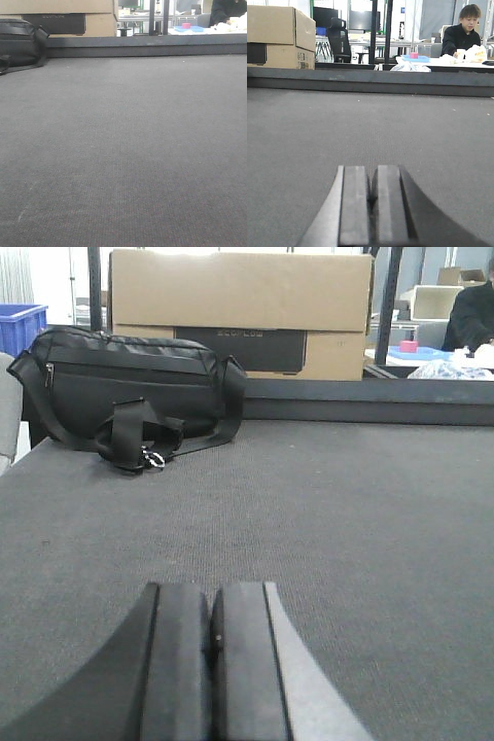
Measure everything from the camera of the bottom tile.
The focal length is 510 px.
Estimate how far the cardboard box at 239,310 lies from the black strap bag at 131,387 in the physical scene. In meters, please.
Best guess: 0.258 m.

Can you estimate how wide the black strap bag at 131,387 actually is, in meters?
Probably around 0.327 m.

How far back from the lens is the black strap bag at 131,387, in meters?
Somewhere near 0.763 m.

